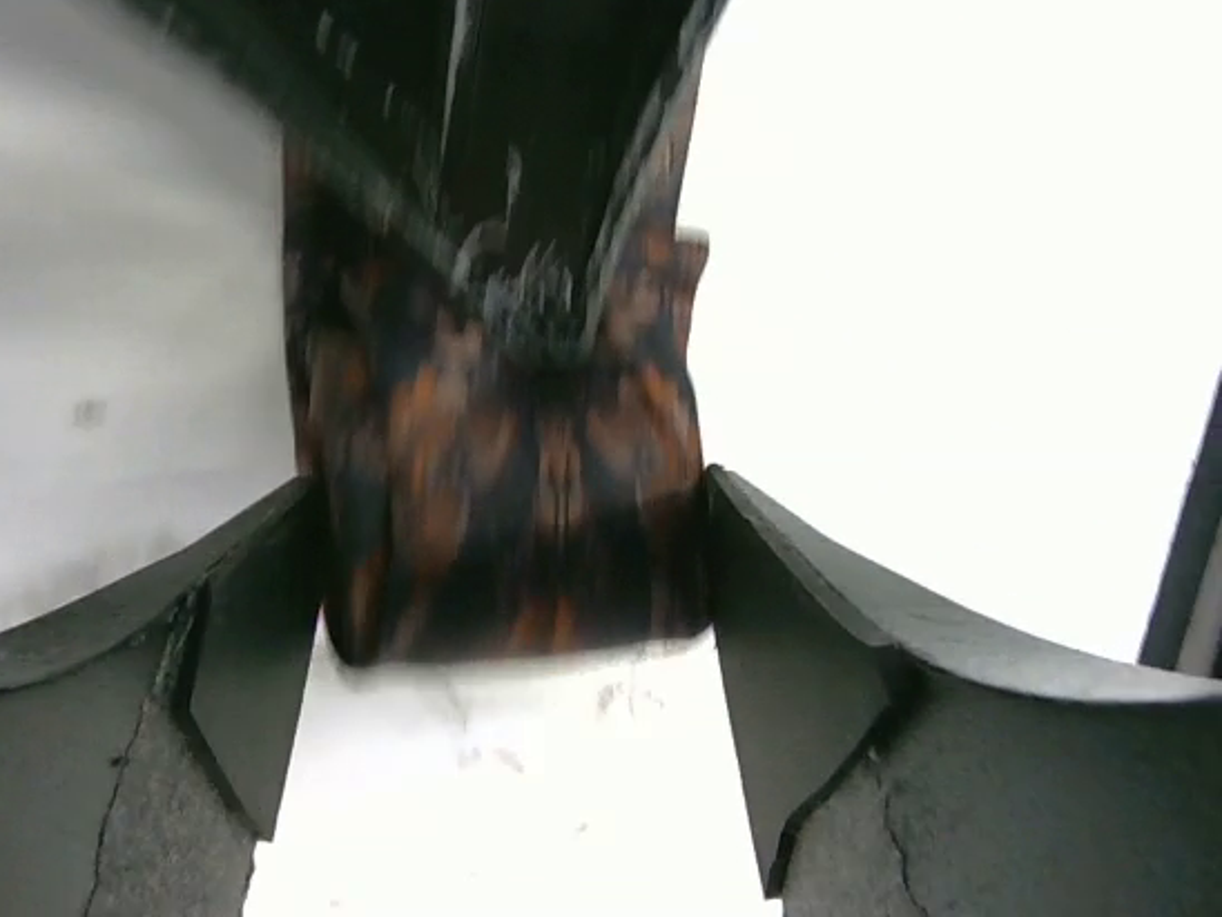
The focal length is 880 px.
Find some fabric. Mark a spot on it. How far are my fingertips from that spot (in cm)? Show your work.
Where the fingertips would meet: pixel (511, 495), depth ≈ 14.9 cm
Fabric: pixel (520, 505), depth ≈ 12.7 cm
Ahead = object depth - fingertip depth = 12.7 - 14.9 = -2.2 cm
Right of the fingertips ≈ 0.2 cm
Down from the fingertips ≈ -0.1 cm
Total distance = sqrt(ahead^2 + right^2 + down^2) = sqrt((-2.2)^2 + 0.2^2 + (-0.1)^2) = 2.2 cm
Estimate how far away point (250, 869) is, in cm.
10.9
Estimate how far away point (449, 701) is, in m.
0.181
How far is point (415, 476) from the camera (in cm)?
12.4
